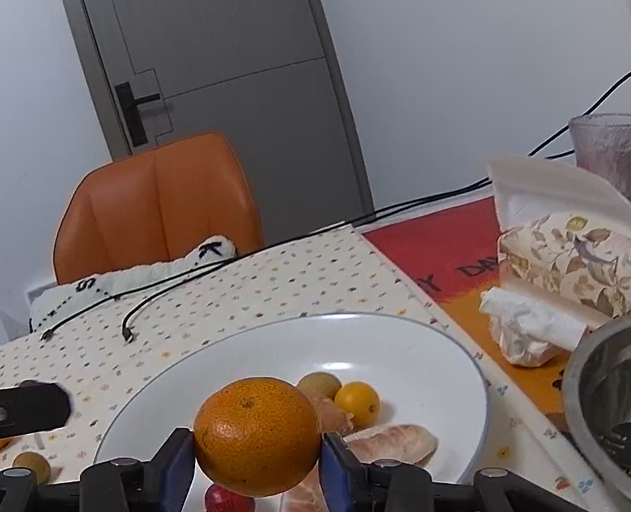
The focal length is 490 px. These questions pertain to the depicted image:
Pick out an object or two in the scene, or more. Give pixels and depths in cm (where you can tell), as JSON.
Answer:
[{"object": "small yellow fruit", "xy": [356, 403], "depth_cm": 25.7}, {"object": "small red fruit", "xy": [229, 505]}, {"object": "large orange", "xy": [256, 435], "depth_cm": 12.5}]

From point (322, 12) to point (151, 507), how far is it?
1909mm

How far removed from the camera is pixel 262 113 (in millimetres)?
1773

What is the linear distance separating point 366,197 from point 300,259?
1.425 m

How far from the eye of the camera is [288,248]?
24.10 inches

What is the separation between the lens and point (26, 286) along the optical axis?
167.3 centimetres

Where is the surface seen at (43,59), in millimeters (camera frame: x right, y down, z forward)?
(-948, -750, 1500)

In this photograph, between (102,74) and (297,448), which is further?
(102,74)

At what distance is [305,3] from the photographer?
1.709 m

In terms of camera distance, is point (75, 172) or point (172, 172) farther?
point (75, 172)

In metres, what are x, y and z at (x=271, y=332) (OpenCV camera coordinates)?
(-0.030, 0.052, 0.334)

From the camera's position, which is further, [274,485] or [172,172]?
[172,172]

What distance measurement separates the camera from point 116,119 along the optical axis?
1.628 metres

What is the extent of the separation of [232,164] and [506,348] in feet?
2.356

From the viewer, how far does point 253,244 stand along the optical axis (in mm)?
879

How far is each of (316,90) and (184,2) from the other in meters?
0.593

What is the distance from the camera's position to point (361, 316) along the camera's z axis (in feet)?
1.049

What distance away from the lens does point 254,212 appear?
881 millimetres
